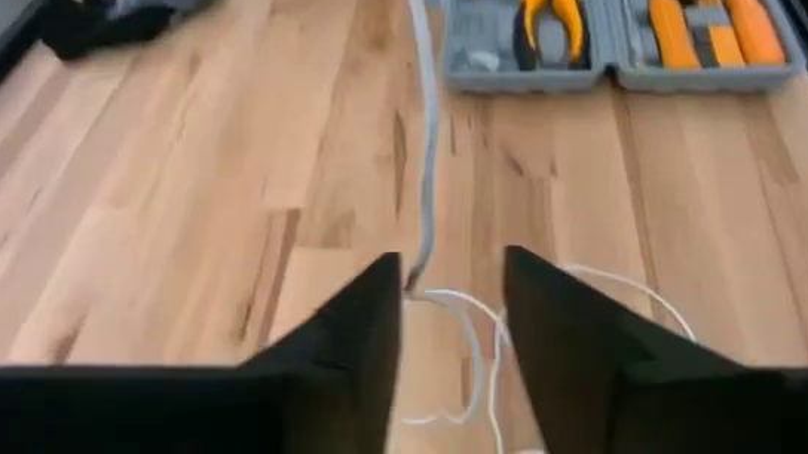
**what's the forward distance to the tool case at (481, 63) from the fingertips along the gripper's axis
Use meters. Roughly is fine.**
0.30 m forward.

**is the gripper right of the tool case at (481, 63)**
no

